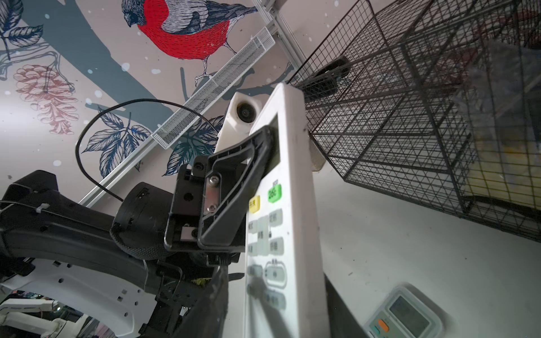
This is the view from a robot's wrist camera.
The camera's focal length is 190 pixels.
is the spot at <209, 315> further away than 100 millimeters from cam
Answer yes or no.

no

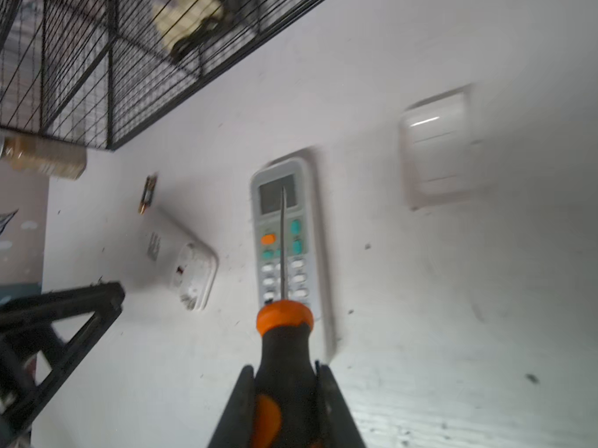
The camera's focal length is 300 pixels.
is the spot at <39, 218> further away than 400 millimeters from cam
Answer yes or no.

yes

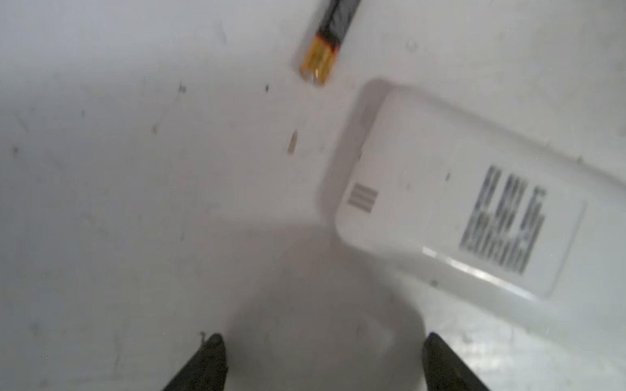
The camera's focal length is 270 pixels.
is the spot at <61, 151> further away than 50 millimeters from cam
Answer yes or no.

yes

